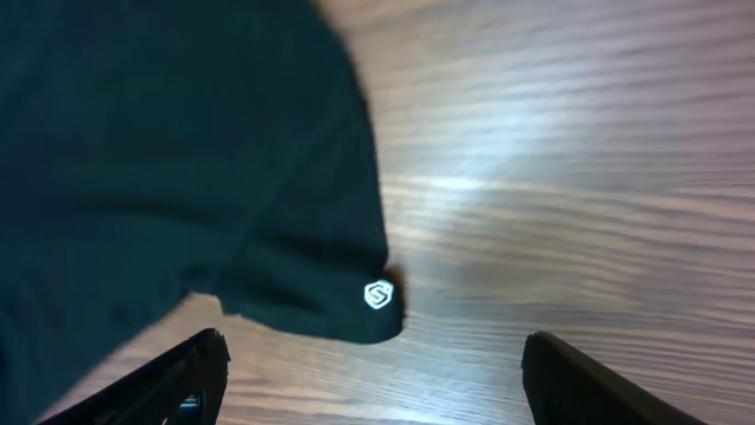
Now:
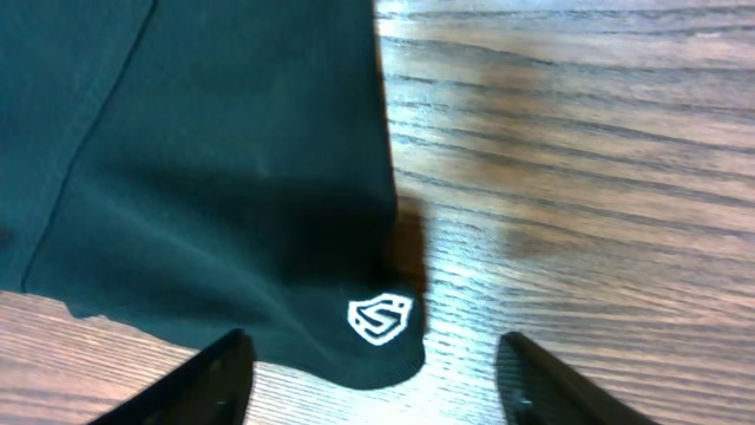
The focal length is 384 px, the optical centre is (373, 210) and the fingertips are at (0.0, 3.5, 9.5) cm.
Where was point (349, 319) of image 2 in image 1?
[364, 295]
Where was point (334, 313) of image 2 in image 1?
[356, 289]
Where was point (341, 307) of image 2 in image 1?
[359, 286]
